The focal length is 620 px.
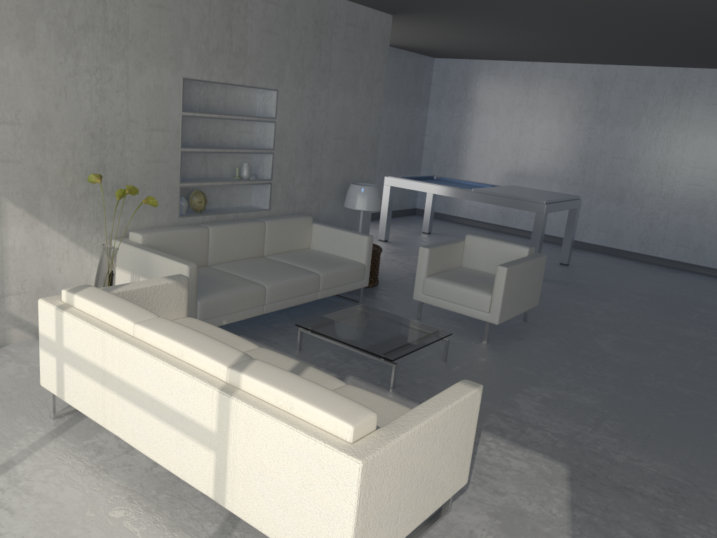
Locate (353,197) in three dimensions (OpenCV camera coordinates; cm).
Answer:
(-5, -64, 560)

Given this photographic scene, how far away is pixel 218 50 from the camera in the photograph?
4487 mm

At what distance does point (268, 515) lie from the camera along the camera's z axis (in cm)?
207

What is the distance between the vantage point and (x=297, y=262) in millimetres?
4883

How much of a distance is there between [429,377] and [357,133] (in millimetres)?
2912

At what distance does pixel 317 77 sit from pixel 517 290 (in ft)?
8.15

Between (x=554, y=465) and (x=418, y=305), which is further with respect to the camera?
(x=418, y=305)

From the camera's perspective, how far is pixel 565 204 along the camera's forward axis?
7044 millimetres

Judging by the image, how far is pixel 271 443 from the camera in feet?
6.61

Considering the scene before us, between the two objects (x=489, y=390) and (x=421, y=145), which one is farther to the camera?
(x=421, y=145)

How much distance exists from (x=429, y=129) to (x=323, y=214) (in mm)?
4715

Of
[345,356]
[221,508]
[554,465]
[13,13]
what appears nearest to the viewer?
[221,508]

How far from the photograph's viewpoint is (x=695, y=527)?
2.65 m

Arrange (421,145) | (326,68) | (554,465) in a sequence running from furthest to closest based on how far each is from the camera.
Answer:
(421,145), (326,68), (554,465)

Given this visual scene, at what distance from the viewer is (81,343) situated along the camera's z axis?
267 centimetres

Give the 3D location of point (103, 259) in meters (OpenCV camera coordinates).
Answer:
(-1.50, -0.06, 3.64)

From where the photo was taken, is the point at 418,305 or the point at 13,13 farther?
the point at 418,305

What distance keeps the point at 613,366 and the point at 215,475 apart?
3.21 m

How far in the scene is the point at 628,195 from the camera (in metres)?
8.31

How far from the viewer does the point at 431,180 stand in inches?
323

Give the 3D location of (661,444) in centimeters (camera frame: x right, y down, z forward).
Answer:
(163, 95, 335)

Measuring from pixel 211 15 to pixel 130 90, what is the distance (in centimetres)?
85

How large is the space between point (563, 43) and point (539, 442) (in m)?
4.96
